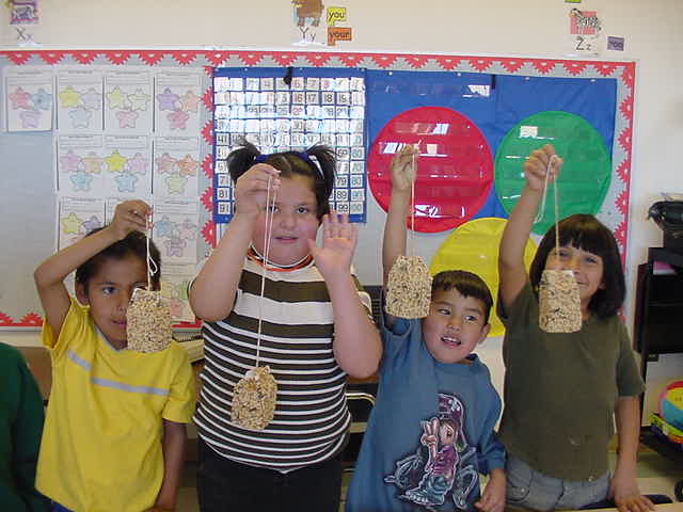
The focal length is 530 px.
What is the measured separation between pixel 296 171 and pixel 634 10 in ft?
7.52

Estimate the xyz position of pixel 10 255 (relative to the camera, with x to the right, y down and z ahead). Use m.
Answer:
(-1.50, 0.00, 2.41)

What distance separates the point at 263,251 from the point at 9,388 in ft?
2.20

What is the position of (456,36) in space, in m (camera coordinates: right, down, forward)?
(0.53, -1.01, 2.45)

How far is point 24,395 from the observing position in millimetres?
1238

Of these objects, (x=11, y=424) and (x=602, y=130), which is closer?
(x=11, y=424)

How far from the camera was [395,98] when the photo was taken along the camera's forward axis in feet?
8.03

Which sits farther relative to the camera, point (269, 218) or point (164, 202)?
point (164, 202)

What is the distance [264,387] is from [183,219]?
1677mm

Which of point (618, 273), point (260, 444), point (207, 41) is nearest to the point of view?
point (260, 444)

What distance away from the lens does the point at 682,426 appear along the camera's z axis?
2.33m

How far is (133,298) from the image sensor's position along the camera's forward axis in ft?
3.32

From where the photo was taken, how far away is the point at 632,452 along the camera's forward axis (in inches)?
51.1

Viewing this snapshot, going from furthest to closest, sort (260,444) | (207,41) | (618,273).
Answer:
(207,41)
(618,273)
(260,444)

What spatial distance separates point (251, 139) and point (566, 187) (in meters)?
1.52

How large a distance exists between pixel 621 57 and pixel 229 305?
2414 mm

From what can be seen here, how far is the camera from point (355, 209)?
249cm

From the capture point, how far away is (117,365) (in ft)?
3.93

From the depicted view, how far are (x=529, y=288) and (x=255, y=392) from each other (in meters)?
0.70

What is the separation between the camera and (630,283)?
2.67m

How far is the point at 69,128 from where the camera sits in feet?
7.79

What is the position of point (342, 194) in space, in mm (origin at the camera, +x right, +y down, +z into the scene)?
(2, -285, 2473)

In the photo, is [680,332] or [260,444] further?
[680,332]
